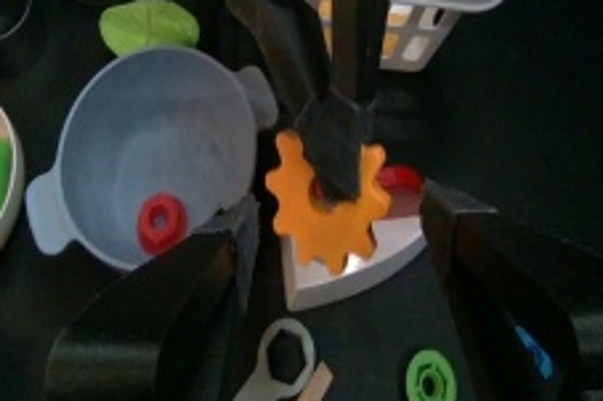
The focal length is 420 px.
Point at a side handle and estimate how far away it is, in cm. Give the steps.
Position in the image: (51, 216)
Edge pixels: (30, 219), (65, 208)
Apparent size = √((65 − 30)² + (219 − 208)²) = 37 px
Real size ≈ 1.9 cm
Distance from the camera = focal length × real size / apparent size = 420 × 1.9 / 37 = 21.6 cm
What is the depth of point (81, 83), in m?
0.316
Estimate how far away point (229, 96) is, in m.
0.285
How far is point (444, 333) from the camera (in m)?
0.290
